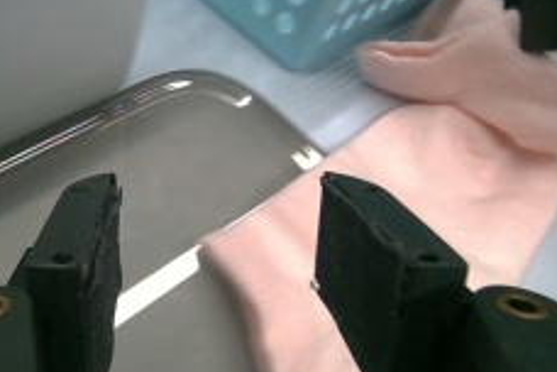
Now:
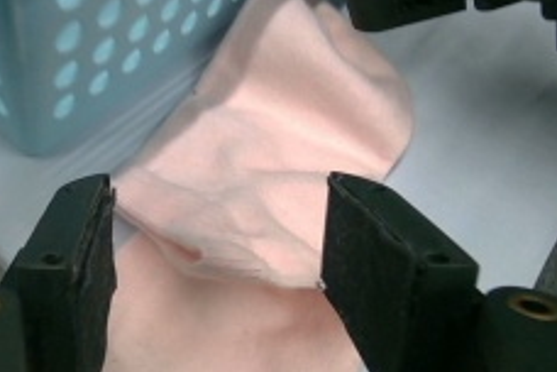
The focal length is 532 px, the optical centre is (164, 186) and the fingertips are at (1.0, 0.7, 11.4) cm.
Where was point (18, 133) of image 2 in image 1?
[290, 49]
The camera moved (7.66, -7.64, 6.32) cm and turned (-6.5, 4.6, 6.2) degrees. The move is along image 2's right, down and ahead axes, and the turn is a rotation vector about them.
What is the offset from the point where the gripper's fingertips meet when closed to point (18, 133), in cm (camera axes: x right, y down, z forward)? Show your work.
In image 1: (290, 49)
Lens distortion: small
Without the rotation = (290, 49) rotated by (6.5, -4.6, -6.2) degrees = (230, -26)
Shift in x = 230 - 18 = 212 px
Pixels from centre = 230 - 164 = 66 px
Depth = (focal length · move right - pixels from centre · move ahead) / shift = (532 · 7.66 - 66 · 6.32) / 212 = (4075.12 - 417.12) / 212 = 3658 / 212 = 17.3 cm
Right of the camera = (x - centre x) · depth / focal length = (18 - 164) · 17.3 / 532 = -4.7 cm
Down from the camera = (y - centre y) · depth / focal length = (133 - 186) · 17.3 / 532 = -1.7 cm
Offset = (right, down, depth) - fingertips = (-4.7, -1.7, 17.3) - (1.0, 0.7, 11.4) = (-5.7, -2.4, 5.9) cm
Between the fingers? no
